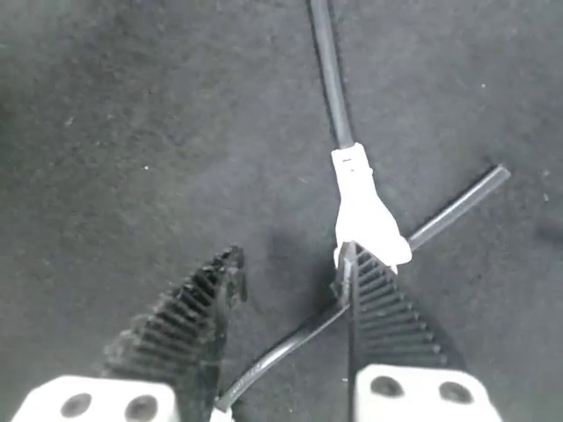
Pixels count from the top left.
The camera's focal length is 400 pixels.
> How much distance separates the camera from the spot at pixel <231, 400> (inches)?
6 in.
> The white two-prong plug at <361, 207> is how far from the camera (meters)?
0.13 m.
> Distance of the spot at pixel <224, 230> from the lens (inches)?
5 in.
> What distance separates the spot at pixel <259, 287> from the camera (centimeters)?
14 cm.
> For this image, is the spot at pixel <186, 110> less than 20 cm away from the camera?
Yes.
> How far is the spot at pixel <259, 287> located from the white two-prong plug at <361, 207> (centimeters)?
5 cm.
